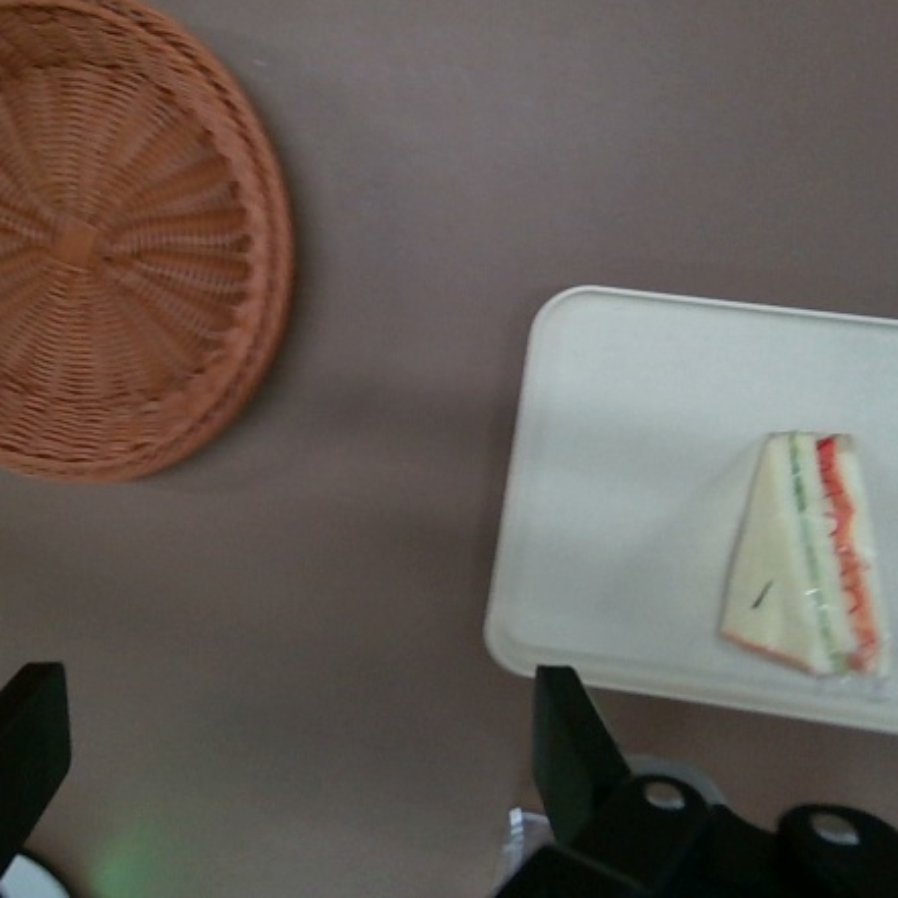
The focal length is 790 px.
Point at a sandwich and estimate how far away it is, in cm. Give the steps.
Location: (811, 556)
Edges: (735, 546), (871, 559)
Apparent size = sqrt((871 - 735)^2 + (559 - 546)^2) = 137 px
True size: about 7.9 cm
Distance = focal length * true size / apparent size = 790 * 7.9 / 137 = 45.6 cm
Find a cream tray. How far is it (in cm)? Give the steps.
Location: (626, 453)
Edges: (744, 709), (805, 312)
Apparent size = sqrt((805 - 744)^2 + (709 - 312)^2) = 402 px
True size: about 26.6 cm
Distance = focal length * true size / apparent size = 790 * 26.6 / 402 = 52.3 cm
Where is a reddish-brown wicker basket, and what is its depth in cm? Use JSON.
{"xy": [66, 225], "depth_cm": 50.6}
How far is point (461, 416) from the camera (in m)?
0.513
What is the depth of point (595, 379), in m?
0.493
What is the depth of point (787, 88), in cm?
44.3
